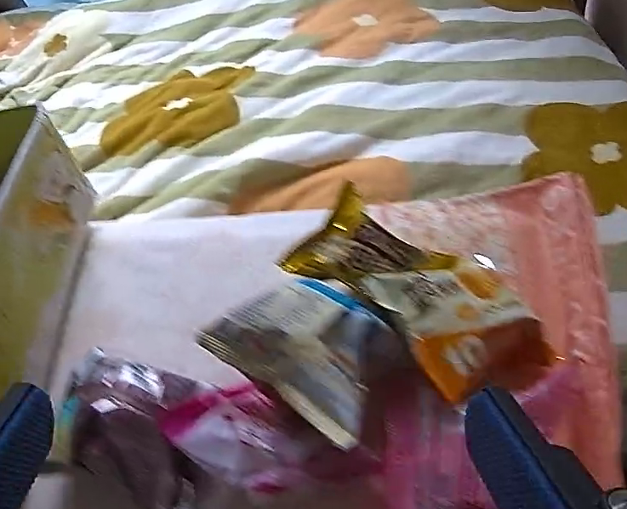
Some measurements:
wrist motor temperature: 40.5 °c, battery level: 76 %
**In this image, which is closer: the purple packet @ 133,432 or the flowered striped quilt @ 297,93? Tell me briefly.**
Should be the purple packet.

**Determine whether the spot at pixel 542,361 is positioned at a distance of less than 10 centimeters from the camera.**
Nope

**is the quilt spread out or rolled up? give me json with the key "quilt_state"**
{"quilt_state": "spread out"}

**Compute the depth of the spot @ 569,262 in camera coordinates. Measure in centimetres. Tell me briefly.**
Estimated at 37 centimeters.

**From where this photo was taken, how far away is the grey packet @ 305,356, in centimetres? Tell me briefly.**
Approximately 28 centimeters.

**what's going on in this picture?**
a few shiny wrapped packets are piled up on a white and pink surface, with a flowery striped quilt behind them and a greenish box on the left.

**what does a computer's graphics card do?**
it handles the work of drawing images and video for the screen.

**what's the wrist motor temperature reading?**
40.5 °c

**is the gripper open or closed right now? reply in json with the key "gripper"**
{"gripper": "open"}

